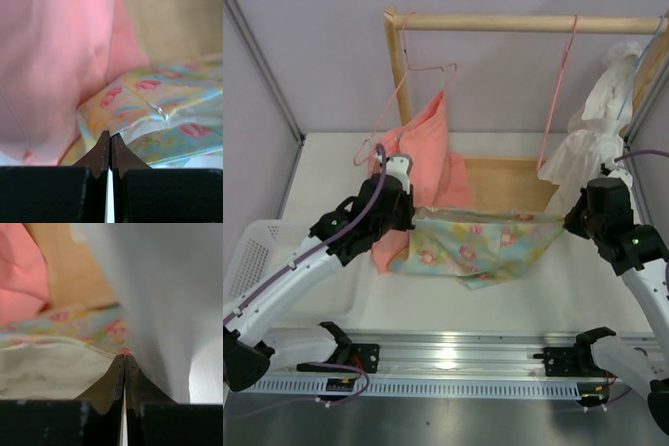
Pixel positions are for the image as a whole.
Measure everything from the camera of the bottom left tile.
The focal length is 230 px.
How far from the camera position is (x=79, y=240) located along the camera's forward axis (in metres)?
0.453

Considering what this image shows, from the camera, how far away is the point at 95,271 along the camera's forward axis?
435 millimetres

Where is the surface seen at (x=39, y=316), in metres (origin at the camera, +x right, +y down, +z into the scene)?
(-0.135, -0.035, 0.443)

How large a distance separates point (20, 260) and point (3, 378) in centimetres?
26.6

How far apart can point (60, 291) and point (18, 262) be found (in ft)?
0.362

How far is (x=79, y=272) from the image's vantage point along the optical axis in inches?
17.58

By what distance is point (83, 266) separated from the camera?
44.5 centimetres

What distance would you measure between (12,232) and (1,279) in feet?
0.308

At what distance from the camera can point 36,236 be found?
1.593 ft

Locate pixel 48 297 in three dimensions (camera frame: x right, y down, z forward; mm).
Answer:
(-125, -73, 463)

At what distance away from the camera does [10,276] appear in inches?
18.87

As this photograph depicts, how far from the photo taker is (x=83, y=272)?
1.456 feet

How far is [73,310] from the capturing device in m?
0.430

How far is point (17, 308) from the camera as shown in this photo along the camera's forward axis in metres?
0.449

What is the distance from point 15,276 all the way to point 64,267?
4.19 inches

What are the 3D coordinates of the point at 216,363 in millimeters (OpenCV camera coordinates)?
(165, 44, 358)
